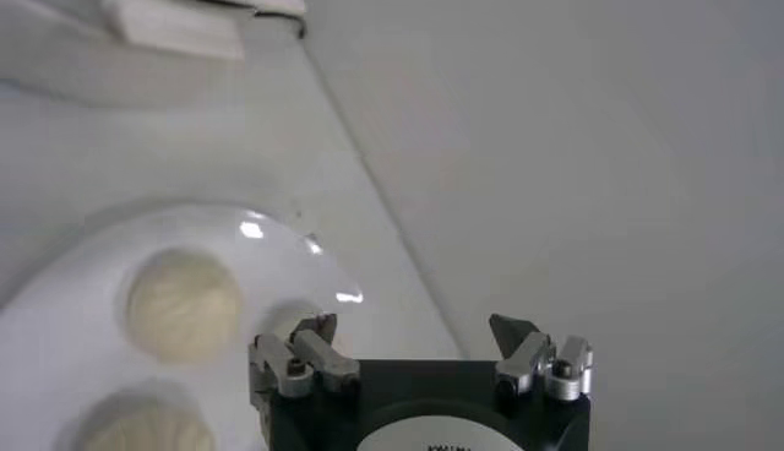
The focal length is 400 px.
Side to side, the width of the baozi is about 8.5 centimeters.
